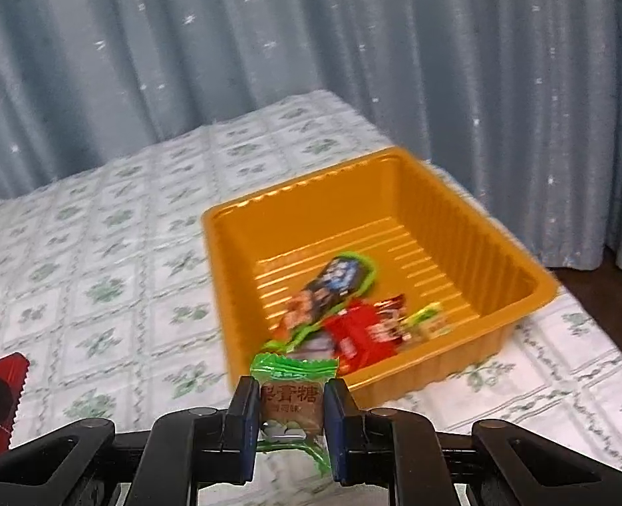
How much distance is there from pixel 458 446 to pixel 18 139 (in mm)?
1037

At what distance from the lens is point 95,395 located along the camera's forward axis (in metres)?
0.40

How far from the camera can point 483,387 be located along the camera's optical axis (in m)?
0.32

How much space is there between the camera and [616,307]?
1286mm

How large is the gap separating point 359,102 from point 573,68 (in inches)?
22.77

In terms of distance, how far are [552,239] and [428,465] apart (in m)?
1.49

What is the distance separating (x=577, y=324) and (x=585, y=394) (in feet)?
0.21

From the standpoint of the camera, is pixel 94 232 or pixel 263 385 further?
pixel 94 232

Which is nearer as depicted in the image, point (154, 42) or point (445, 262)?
point (445, 262)

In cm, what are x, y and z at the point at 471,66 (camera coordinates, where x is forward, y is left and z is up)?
(94.6, -33.3, 38.7)

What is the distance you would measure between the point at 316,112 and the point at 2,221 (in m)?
0.60

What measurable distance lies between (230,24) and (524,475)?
943 millimetres

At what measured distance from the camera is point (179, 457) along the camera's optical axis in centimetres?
7.6

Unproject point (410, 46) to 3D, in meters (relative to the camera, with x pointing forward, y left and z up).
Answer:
(0.996, -0.215, 0.443)

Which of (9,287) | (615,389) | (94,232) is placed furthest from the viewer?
(94,232)

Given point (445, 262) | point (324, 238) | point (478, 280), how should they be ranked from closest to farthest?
point (478, 280)
point (445, 262)
point (324, 238)

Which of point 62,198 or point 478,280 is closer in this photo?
point 478,280

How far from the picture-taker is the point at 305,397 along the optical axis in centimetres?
13.0

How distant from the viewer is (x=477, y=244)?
366 millimetres

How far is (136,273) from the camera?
0.54m

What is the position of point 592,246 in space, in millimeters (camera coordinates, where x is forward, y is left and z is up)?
(1353, -861, 28)

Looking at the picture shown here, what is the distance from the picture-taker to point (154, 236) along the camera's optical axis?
1.948ft

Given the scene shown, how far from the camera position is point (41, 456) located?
0.242ft
